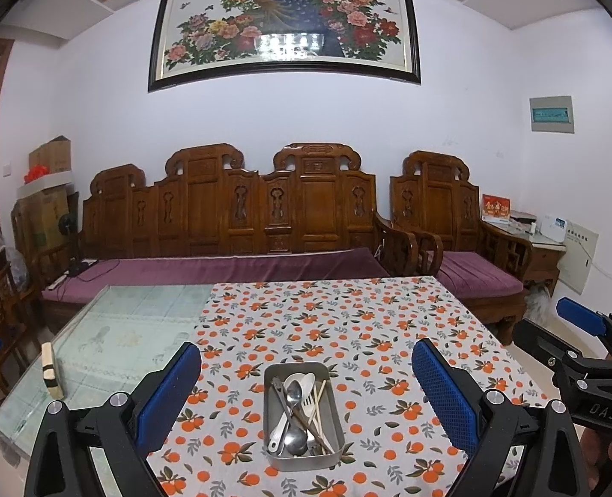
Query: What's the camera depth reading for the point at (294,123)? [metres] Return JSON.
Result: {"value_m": 1.49}
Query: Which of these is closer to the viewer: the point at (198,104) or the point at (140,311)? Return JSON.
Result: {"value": "point at (140,311)"}
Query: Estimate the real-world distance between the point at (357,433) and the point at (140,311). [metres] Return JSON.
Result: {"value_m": 0.75}
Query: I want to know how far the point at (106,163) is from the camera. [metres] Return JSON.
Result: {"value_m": 1.45}
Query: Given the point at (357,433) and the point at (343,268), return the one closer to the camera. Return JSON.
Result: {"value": "point at (357,433)"}
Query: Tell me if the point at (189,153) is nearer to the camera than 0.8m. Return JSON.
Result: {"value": false}
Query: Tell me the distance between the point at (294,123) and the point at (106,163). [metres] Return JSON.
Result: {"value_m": 1.39}
